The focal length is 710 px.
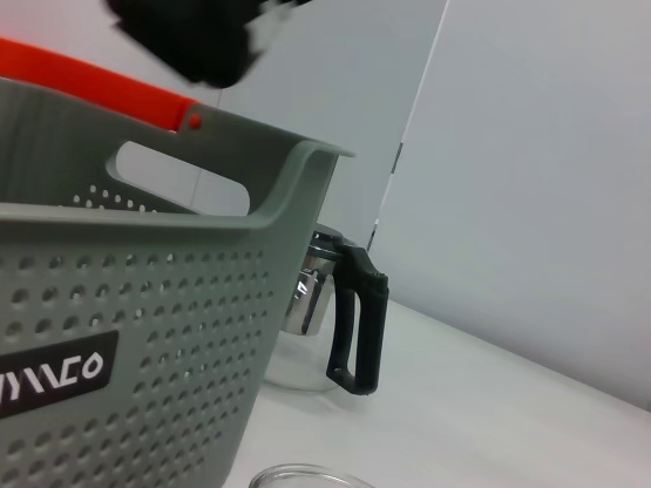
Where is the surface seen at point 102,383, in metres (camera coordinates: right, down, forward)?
(-0.078, 0.049, 0.252)

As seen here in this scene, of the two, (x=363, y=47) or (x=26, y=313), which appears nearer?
(x=26, y=313)

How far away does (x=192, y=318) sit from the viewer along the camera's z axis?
286 mm

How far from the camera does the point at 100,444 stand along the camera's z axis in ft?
0.859

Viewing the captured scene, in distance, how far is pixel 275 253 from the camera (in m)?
0.327

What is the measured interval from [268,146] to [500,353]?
21.43 inches

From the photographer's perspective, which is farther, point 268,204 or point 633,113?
point 633,113

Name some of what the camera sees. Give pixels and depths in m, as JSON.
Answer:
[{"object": "pale grey panelled wall", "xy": [560, 137], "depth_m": 0.866}]

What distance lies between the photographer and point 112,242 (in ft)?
0.756

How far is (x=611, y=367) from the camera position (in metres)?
0.848

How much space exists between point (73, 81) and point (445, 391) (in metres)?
0.415

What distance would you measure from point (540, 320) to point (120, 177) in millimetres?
596

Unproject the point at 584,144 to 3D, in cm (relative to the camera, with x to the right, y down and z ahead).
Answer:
(30.5, -11.7, 85.4)

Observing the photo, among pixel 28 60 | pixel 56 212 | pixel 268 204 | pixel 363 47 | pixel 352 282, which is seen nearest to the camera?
pixel 56 212

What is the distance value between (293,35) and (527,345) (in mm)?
468

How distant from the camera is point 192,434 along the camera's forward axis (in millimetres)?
319

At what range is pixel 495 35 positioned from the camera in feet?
2.944

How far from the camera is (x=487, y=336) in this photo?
91.2cm
